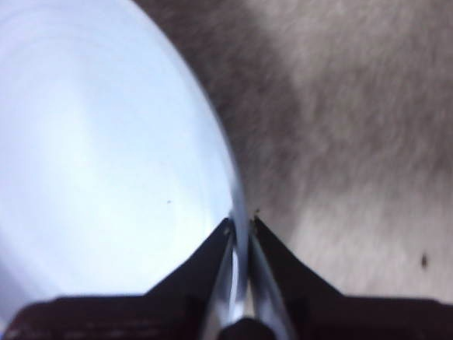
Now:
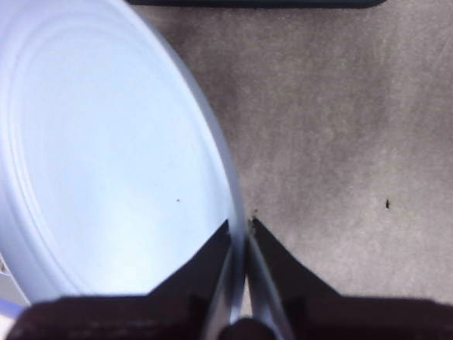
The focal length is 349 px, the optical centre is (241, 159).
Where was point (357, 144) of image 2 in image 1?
[371, 163]
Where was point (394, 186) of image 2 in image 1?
[437, 237]
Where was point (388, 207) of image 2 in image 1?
[425, 265]
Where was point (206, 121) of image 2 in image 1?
moved
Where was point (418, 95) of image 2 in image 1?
out of view
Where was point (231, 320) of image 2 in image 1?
moved
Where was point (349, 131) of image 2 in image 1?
[354, 140]
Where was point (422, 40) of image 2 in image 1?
out of view
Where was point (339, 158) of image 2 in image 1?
[337, 186]
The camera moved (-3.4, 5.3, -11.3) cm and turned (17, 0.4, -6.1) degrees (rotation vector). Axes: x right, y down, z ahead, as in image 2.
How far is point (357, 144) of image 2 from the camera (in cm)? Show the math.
Same point in image 1: (371, 163)
Lens distortion: small
With the camera's turn undone = (371, 163) rotated by (-17, -0.4, 6.1) degrees = (368, 285)
Shift in y = 285 - 144 = 141 px
Pixels from centre = 285 - 159 = 126 px
Depth = (focal length × move down - pixels from centre × move ahead) / shift = (349 × 5.3 - 126 × (-11.3)) / 141 = (1849.7 - (-1423.8)) / 141 = 3273.5 / 141 = 23.2 cm
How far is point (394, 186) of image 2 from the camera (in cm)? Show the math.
Same point in image 1: (437, 237)
Lens distortion: small
With the camera's turn undone = (437, 237) rotated by (-17, -0.4, 6.1) degrees = (443, 381)
Shift in y = 381 - 186 = 195 px
Pixels from centre = 381 - 159 = 222 px
Depth = (focal length × move down - pixels from centre × move ahead) / shift = (349 × 5.3 - 222 × (-11.3)) / 195 = (1849.7 - (-2508.6)) / 195 = 4358.3 / 195 = 22.4 cm
